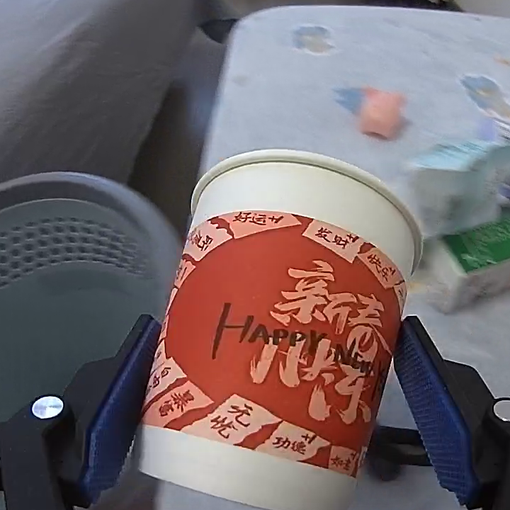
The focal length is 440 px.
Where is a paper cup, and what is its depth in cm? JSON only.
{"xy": [272, 359], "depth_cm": 8.1}
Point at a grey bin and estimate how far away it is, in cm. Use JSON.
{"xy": [32, 282], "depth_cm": 35.1}
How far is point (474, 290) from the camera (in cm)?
22.7
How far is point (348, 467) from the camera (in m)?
0.080
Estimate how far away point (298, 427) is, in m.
0.076
